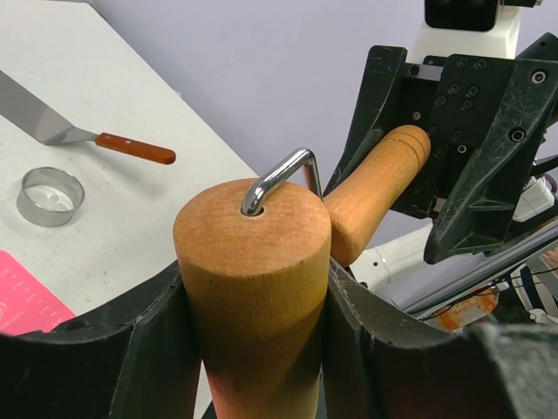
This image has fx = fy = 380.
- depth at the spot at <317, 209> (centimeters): 9.8
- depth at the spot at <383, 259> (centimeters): 55.8
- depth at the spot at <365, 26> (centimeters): 68.9
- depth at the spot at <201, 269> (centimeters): 8.6
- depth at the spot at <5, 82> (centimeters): 54.7
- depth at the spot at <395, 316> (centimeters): 8.2
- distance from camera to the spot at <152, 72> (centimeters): 81.8
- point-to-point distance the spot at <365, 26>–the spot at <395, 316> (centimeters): 71.6
